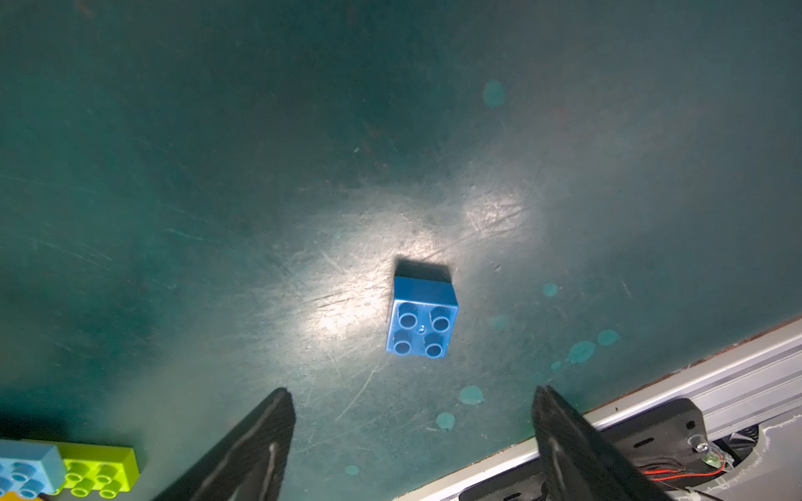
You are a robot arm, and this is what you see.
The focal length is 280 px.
What does the light blue brick at (424,299) measure across?
A. 0.6 inches
B. 0.8 inches
C. 1.2 inches
C
